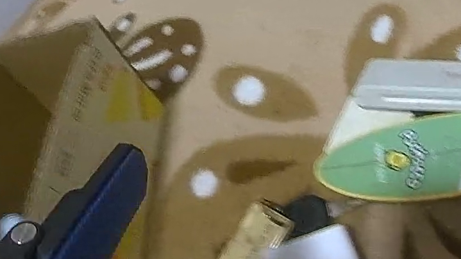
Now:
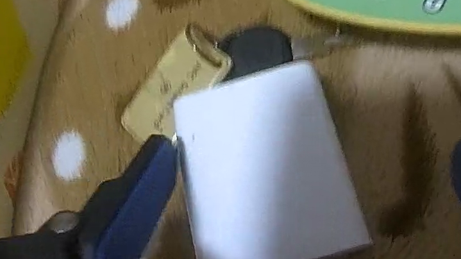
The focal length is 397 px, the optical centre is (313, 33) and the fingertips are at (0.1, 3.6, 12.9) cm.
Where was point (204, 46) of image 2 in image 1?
[273, 214]
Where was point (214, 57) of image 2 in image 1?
[281, 221]
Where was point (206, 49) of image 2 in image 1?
[275, 216]
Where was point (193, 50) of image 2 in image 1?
[265, 216]
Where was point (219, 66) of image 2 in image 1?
[285, 226]
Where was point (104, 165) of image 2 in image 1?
out of view
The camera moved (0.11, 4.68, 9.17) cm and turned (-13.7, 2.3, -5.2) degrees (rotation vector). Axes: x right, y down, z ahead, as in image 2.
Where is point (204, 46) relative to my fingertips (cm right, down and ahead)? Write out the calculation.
Match in image 1: (273, 214)
Lens distortion: too large to triangulate
Depth by eye ≈ 15.5 cm
Right of the camera = (x − centre x) × depth / focal length = (204 − 313) × 15.5 / 397 = -4.3 cm
Down from the camera = (y − centre y) × depth / focal length = (46 − 33) × 15.5 / 397 = 0.5 cm
From the fingertips = (right, down, depth) − fingertips = (-4.3, 0.5, 15.5) − (0.1, 3.6, 12.9) = (-4.4, -3.1, 2.6) cm
Between the fingers? no
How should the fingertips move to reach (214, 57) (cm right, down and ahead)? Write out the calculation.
Match in image 1: (281, 221)
Lens distortion: too large to triangulate
Depth by eye ≈ 15.1 cm
Right of the camera = (x − centre x) × depth / focal length = (214 − 313) × 15.1 / 397 = -3.8 cm
Down from the camera = (y − centre y) × depth / focal length = (57 − 33) × 15.1 / 397 = 0.9 cm
From the fingertips = (right, down, depth) − fingertips = (-3.8, 0.9, 15.1) − (0.1, 3.6, 12.9) = (-3.9, -2.7, 2.2) cm
Between the fingers? no
